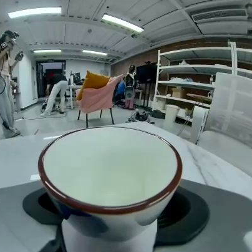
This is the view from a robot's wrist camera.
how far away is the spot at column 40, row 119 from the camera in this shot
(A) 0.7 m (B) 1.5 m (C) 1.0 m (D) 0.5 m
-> B
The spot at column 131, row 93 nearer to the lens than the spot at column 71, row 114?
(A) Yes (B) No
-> B
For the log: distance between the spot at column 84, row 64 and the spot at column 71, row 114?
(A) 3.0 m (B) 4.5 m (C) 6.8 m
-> B
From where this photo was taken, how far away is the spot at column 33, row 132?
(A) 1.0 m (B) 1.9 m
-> A
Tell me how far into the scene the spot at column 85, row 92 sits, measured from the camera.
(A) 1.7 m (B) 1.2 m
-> B
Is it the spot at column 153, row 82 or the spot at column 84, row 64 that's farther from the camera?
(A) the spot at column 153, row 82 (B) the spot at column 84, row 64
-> B
